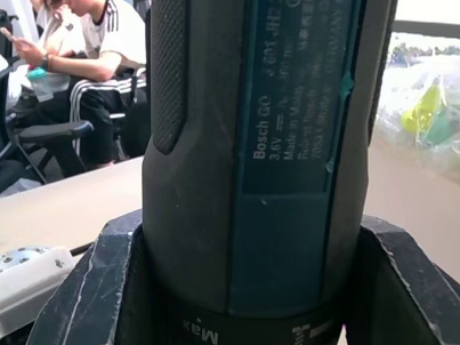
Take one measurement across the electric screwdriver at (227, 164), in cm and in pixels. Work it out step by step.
Physical span ≈ 3.3 cm
Edge pixels: (144, 162), (367, 170)
Span in the image = √((367 - 144)² + (170 - 162)²) = 223 px
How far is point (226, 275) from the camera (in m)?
0.068
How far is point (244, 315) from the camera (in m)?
0.070
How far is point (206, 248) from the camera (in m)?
0.067
